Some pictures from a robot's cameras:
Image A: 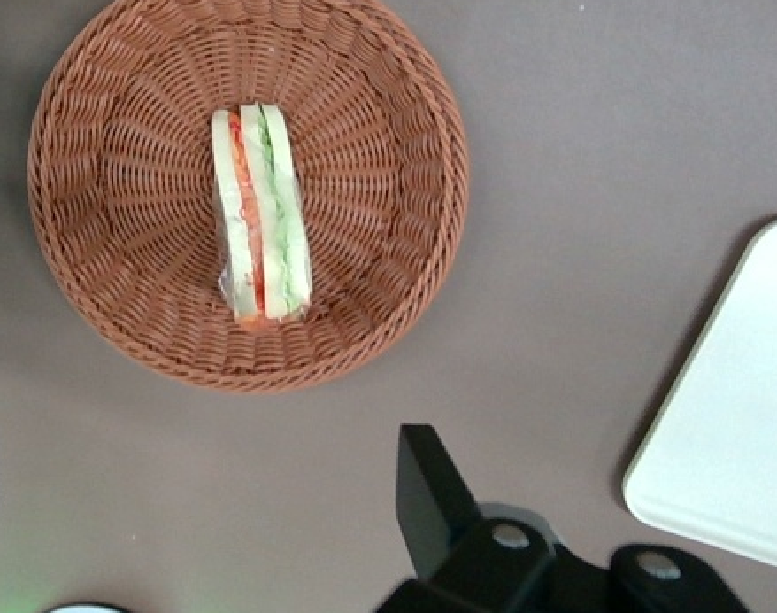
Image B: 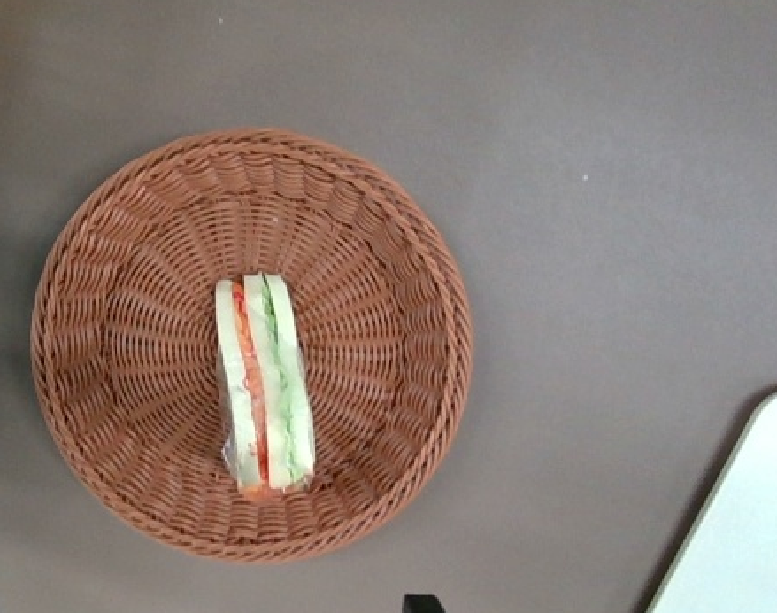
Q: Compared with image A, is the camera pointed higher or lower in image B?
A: higher
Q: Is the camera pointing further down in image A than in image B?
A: yes
